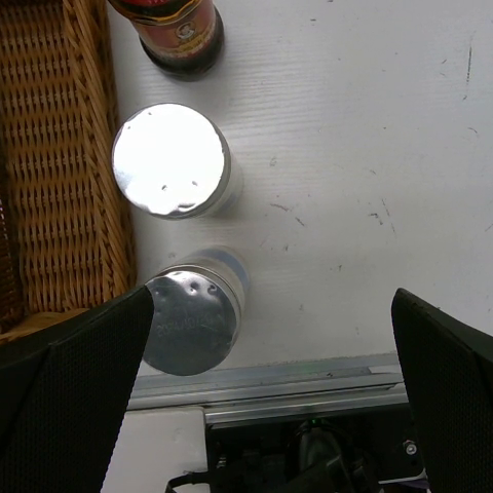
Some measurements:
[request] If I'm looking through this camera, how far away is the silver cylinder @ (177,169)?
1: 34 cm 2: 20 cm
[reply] 2: 20 cm
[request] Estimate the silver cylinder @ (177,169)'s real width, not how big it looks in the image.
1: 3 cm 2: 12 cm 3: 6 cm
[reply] 3: 6 cm
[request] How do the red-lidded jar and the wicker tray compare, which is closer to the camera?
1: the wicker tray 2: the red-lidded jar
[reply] 2: the red-lidded jar
